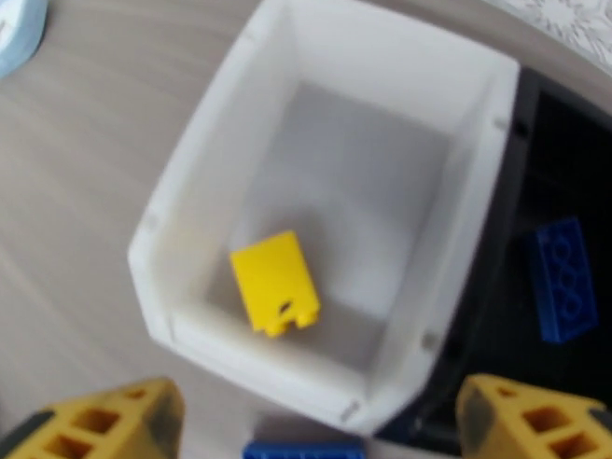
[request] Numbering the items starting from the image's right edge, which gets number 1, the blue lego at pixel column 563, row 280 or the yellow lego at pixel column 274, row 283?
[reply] The blue lego
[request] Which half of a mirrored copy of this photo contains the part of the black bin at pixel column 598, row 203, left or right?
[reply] Left
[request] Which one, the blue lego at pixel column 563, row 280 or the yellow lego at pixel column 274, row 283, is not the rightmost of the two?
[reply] The yellow lego
